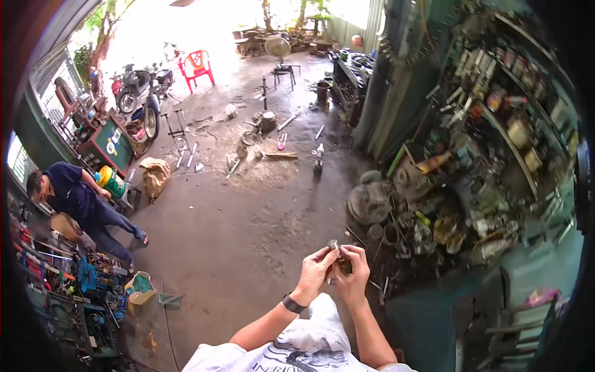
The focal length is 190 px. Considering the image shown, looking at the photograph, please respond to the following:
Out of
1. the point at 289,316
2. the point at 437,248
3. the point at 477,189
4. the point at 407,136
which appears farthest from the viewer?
the point at 407,136

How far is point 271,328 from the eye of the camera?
0.33 m

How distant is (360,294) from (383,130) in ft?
4.92

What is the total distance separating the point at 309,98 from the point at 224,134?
46.61 inches

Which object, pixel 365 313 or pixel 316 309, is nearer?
pixel 365 313

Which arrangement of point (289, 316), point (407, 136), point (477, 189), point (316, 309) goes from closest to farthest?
point (289, 316)
point (316, 309)
point (477, 189)
point (407, 136)

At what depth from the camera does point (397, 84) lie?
43.61 inches

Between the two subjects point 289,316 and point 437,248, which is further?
point 437,248

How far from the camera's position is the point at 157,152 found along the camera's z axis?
6.519ft

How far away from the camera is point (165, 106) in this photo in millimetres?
2395

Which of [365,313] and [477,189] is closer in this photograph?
[365,313]

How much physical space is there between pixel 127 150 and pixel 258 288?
8.355 ft

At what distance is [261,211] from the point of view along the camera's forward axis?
154.9 centimetres

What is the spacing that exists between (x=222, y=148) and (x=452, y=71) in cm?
217.8

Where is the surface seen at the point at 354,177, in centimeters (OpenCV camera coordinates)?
(50.5, -9.2, 170.7)

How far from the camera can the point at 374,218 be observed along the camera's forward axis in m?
1.36

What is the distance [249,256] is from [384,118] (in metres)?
1.56

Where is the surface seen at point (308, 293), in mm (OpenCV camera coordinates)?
(19, 218, 350)

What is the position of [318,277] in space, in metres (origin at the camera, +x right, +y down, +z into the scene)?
(0.039, 0.185, 0.362)

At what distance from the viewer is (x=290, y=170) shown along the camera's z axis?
1.75 meters

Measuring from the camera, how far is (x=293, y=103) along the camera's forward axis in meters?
2.30

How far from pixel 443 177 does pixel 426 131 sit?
36.6 centimetres

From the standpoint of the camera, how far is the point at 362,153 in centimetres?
187.2
